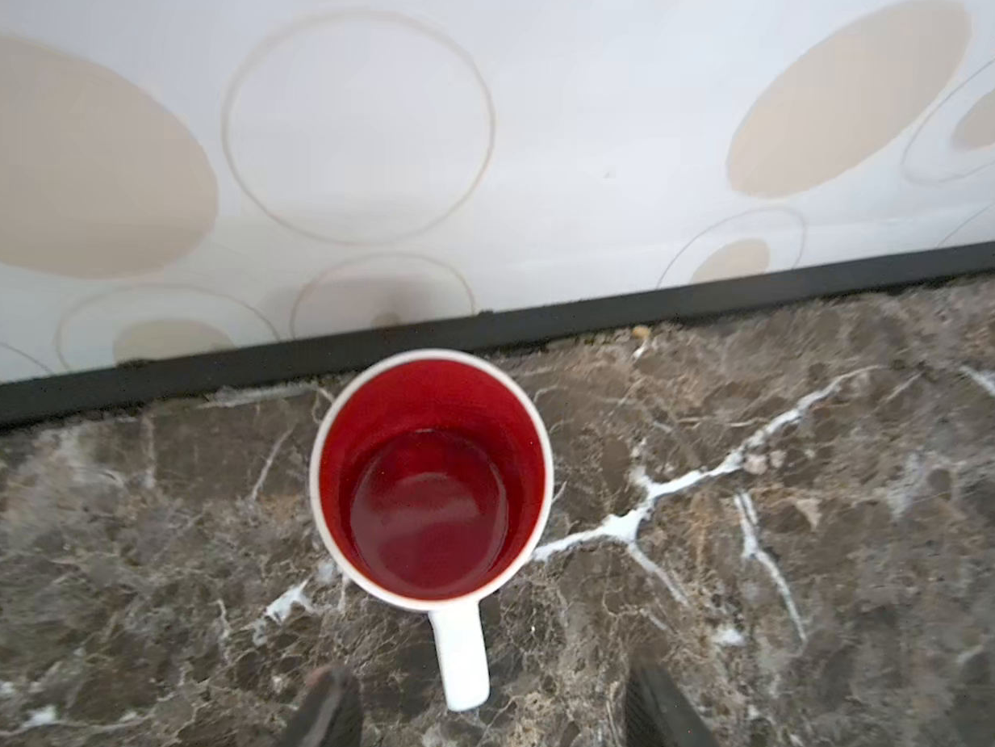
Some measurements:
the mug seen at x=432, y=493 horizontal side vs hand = Left.
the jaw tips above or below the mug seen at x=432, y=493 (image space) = Below.
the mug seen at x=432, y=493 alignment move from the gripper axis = 1 inch to the left; 3 inches down.
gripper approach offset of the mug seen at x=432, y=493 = 6 inches.
